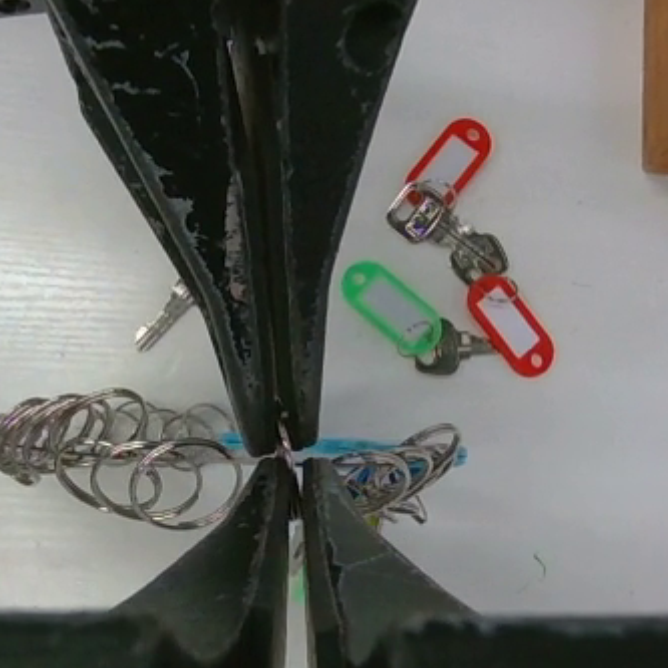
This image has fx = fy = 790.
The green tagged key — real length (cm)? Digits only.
4.9

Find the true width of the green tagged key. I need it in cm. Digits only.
2.2

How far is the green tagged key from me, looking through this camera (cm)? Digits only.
32.8

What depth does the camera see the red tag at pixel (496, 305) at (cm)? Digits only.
33.3

